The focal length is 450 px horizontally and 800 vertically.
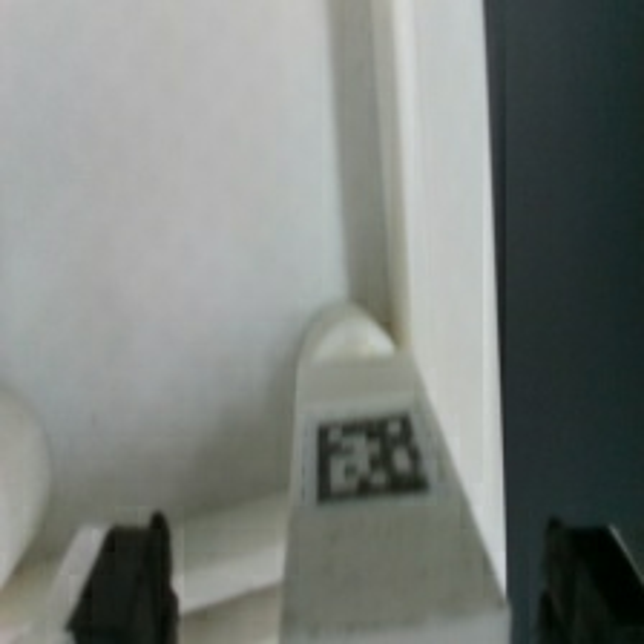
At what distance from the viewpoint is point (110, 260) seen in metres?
0.147

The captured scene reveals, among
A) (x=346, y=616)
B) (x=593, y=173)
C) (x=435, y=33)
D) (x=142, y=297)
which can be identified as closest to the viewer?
(x=346, y=616)

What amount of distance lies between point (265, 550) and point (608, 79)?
0.155 m

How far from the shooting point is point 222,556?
14.8 cm

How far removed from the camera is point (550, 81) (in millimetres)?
164

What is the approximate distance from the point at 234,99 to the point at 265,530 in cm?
8.1

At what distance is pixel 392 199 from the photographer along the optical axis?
14.2 cm

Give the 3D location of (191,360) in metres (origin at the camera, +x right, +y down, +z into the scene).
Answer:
(-0.046, 0.008, 0.153)

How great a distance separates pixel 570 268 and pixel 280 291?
0.109 m

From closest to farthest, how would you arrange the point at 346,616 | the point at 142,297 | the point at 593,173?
the point at 346,616 → the point at 142,297 → the point at 593,173

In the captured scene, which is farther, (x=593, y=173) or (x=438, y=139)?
(x=593, y=173)

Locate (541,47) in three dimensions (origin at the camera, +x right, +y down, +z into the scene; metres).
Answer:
(0.077, -0.054, 0.162)

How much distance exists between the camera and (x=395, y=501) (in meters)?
0.079

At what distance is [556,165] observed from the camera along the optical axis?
167 millimetres

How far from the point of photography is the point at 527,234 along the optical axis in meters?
0.168

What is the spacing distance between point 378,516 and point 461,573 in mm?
15

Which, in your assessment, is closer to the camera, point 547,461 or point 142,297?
point 142,297

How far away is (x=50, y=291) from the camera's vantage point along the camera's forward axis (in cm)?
14.5

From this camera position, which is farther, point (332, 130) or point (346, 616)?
point (332, 130)

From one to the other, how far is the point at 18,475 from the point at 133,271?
0.165 feet

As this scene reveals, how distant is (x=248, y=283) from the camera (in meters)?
0.153

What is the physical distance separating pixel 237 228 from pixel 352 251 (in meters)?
0.039

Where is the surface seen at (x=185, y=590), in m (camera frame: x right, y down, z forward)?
(-0.043, 0.047, 0.140)
